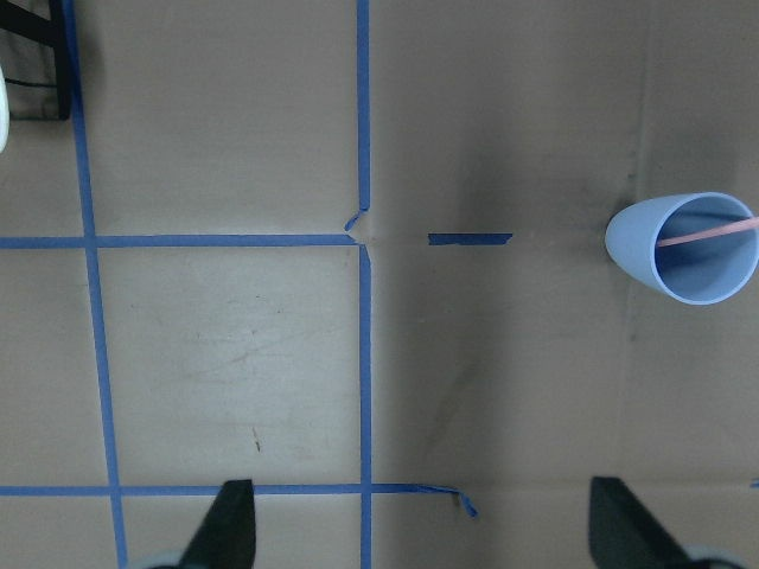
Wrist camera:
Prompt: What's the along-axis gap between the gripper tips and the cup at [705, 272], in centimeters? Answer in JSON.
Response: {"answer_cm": 27.2}

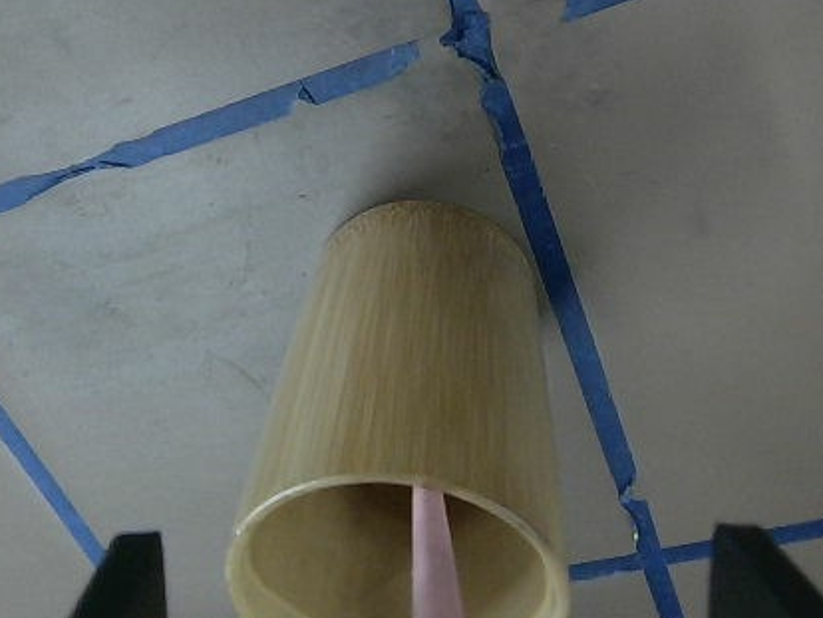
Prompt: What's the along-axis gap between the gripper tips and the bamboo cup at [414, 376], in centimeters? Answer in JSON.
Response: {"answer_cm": 7.6}

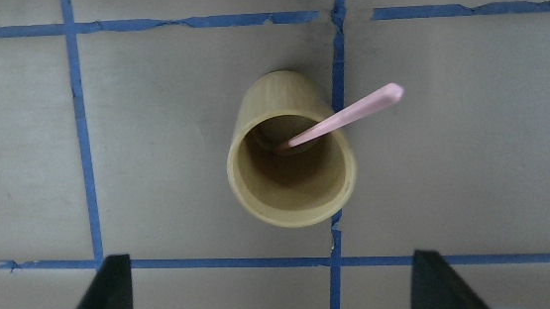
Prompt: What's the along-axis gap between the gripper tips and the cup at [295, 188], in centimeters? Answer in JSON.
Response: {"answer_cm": 18.7}

